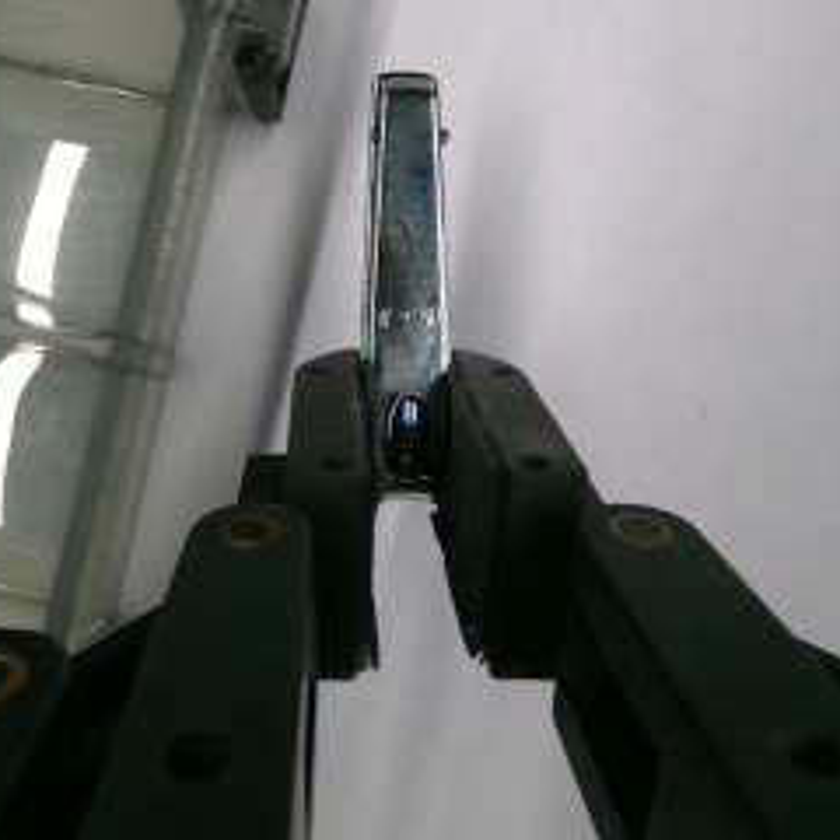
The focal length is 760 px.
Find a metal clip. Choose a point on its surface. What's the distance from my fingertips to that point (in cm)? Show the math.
Where the fingertips would meet: pixel (425, 433), depth ≈ 11.2 cm
Metal clip: pixel (404, 306), depth ≈ 8.9 cm
Forward = object depth − fingertip depth = 8.9 − 11.2 = -2.3 cm
Right of the fingertips ≈ -0.4 cm
Down from the fingertips ≈ -1.5 cm
Straight-line distance = √(forward² + right² + down²) = √((-2.3)² + (-0.4)² + (-1.5)²) = 2.8 cm
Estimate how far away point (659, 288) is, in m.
0.141
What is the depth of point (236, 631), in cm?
5.9
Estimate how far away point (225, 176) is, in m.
0.139
